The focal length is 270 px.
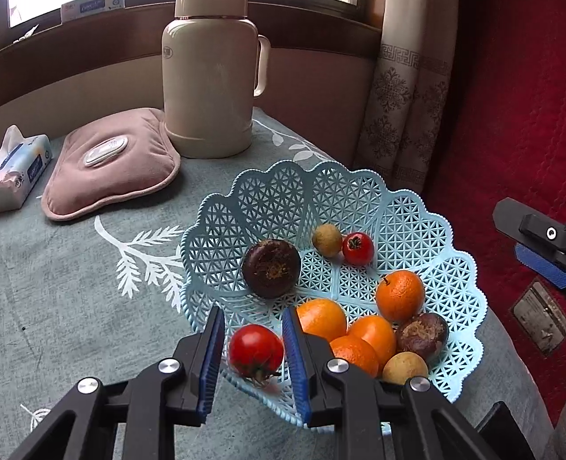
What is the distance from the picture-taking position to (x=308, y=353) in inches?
3.33

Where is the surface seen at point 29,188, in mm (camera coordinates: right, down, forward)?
(-332, -63, 244)

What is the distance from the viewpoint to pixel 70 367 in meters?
0.128

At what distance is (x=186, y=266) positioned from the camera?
0.490ft

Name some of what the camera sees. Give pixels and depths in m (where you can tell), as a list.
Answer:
- tissue pack [12, 174]
- tall cream thermos [212, 76]: 0.274 m
- red tomato [256, 351]: 0.101 m
- blue basket [256, 200]: 0.223 m

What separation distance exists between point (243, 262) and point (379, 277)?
4.80 inches

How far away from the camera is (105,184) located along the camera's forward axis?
23.2 cm

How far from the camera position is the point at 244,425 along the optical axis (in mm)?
130

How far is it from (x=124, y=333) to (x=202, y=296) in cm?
7.3

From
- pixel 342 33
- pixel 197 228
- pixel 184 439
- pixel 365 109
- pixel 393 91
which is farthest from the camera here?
pixel 365 109

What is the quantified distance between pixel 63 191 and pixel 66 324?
0.153 meters

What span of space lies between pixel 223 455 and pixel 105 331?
11.8cm

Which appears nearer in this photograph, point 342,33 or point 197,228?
point 197,228

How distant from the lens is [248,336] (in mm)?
107

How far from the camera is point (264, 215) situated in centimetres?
22.8

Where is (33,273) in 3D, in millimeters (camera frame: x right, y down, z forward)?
(-226, 36, 169)

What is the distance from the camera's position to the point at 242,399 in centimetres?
14.3

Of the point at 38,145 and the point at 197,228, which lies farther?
the point at 38,145
